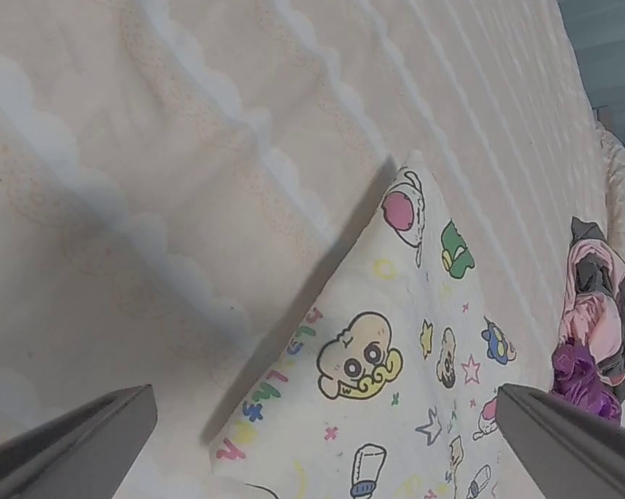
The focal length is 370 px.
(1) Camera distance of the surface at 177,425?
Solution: Approximately 0.150 m.
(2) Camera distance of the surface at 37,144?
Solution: Approximately 0.116 m.
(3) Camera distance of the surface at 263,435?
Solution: Approximately 0.146 m.
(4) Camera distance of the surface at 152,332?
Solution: Approximately 0.146 m.
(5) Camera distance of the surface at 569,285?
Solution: Approximately 0.617 m.
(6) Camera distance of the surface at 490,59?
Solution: Approximately 0.405 m.
